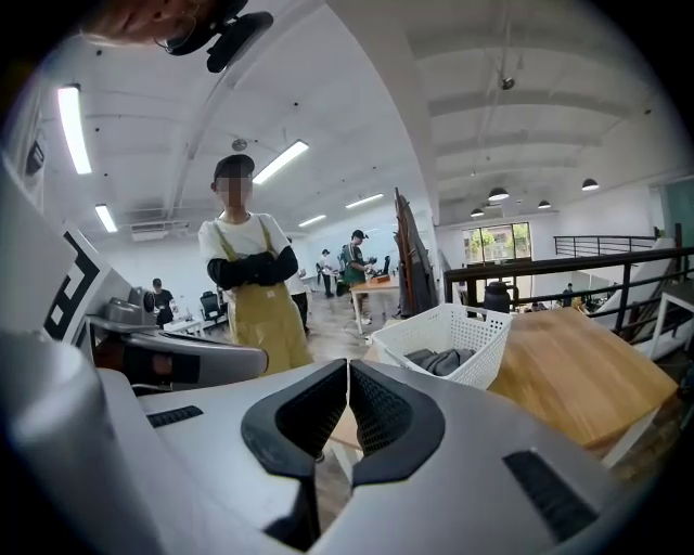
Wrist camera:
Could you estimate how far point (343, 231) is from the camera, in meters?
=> 5.881 m
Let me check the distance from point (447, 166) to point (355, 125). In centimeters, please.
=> 290.4 cm
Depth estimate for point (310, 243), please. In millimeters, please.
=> 5904 mm
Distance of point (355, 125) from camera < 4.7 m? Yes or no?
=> yes
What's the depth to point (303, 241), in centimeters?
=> 576.0 cm
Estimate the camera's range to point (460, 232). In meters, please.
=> 5.875 m
